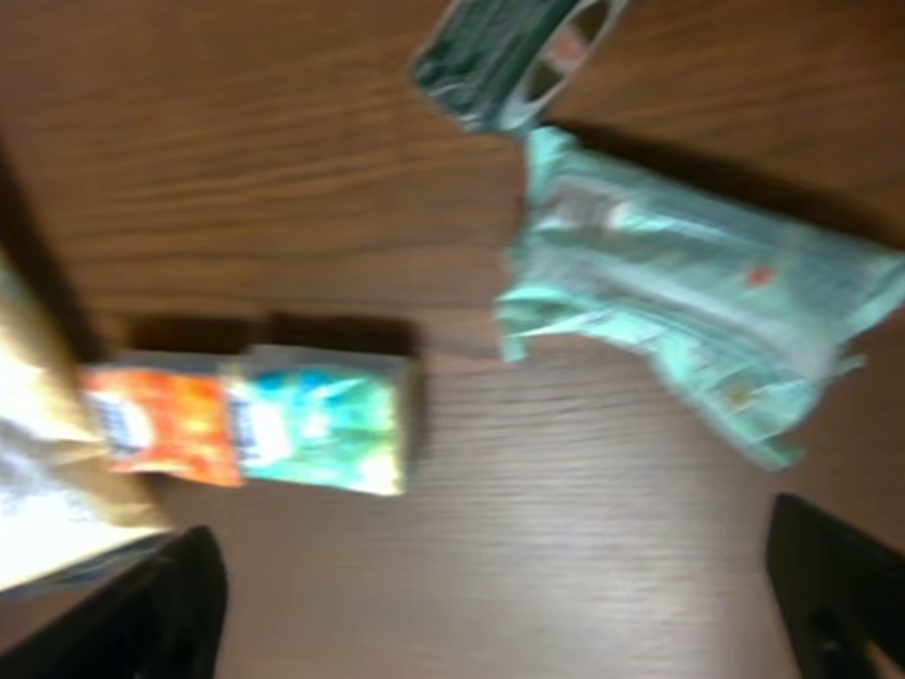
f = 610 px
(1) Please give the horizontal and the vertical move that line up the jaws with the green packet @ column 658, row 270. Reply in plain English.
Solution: Move 5.6 cm to the right and 1.2 cm up to align with the green packet @ column 658, row 270.
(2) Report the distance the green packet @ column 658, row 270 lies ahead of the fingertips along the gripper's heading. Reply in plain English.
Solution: 10.8 cm ahead.
